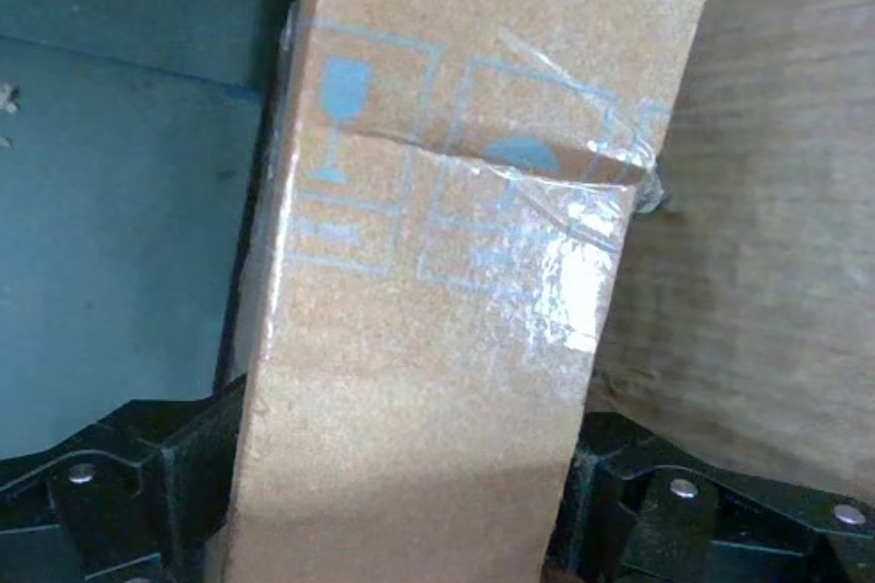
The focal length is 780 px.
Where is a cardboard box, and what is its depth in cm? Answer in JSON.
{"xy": [498, 24], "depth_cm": 10.7}
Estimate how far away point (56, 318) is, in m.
0.299
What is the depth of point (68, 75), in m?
0.279
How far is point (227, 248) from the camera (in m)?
0.302
